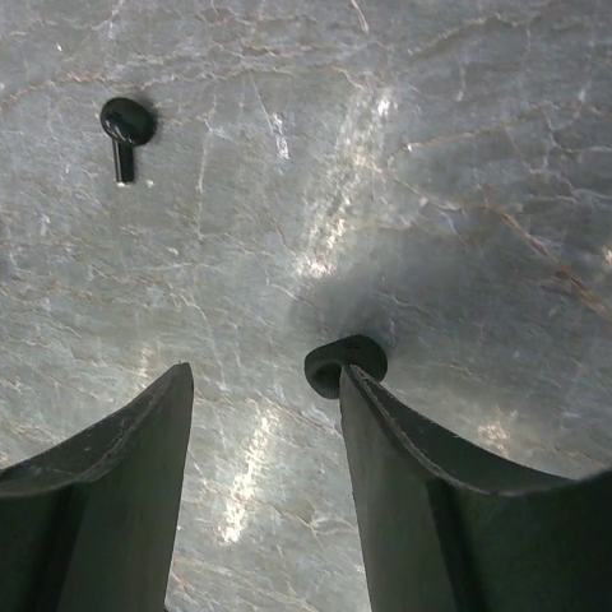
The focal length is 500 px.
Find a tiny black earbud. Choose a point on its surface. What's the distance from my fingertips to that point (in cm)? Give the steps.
Where the fingertips would meet: at (266, 377), depth: about 14.9 cm
Tiny black earbud: at (126, 120), depth: about 16.9 cm
Ahead = object depth - fingertip depth = 16.9 - 14.9 = 2.0 cm
Right of the fingertips: about -4.8 cm
Down from the fingertips: about -8.4 cm
Distance = sqrt(ahead^2 + right^2 + down^2) = sqrt(2.0^2 + (-4.8)^2 + (-8.4)^2) = 9.9 cm
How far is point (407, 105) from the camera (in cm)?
13.5
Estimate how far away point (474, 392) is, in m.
0.150
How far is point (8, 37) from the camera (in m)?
0.198
